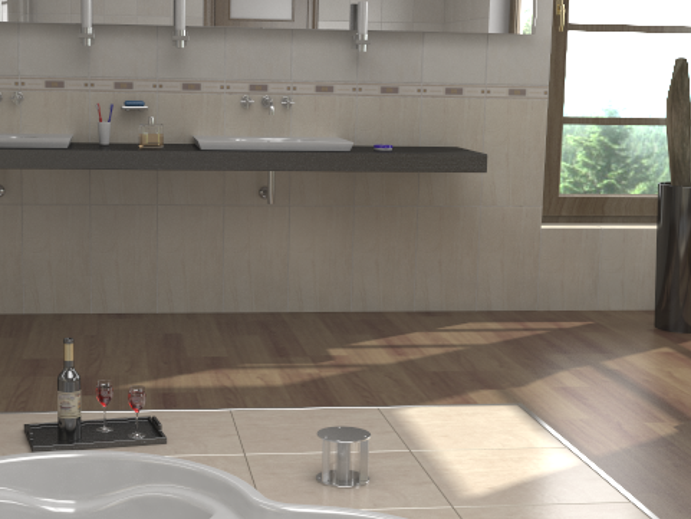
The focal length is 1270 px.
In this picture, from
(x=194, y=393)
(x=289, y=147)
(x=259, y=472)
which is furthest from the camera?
(x=289, y=147)

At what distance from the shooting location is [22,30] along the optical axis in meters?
5.56

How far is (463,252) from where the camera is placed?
6.06 m

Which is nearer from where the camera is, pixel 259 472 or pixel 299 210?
pixel 259 472

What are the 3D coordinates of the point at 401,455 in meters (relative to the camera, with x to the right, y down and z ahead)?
(0.17, 0.58, 3.79)

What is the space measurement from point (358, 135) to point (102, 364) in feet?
5.74

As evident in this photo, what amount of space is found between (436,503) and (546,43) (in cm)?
317

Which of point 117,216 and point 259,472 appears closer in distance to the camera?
point 259,472

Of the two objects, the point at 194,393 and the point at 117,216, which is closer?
the point at 194,393

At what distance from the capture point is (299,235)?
233 inches

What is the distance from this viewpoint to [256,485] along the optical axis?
3.47m

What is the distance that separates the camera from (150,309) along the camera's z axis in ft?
19.2

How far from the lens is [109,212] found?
5.75 m

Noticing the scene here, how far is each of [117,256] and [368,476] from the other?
2556mm

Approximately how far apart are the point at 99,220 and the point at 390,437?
2295 millimetres

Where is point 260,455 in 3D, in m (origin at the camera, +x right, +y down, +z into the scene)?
(-0.25, 0.58, 3.74)

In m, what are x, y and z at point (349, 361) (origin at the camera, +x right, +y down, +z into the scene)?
(0.02, 0.40, 4.98)

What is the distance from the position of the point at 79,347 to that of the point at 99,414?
3.37ft

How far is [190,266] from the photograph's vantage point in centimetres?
584

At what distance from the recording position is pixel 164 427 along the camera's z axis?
13.1 feet

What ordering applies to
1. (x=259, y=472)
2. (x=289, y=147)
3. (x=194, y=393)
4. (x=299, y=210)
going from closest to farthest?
(x=259, y=472) < (x=194, y=393) < (x=289, y=147) < (x=299, y=210)

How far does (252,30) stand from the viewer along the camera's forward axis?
5.73 m

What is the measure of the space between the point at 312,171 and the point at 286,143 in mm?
463
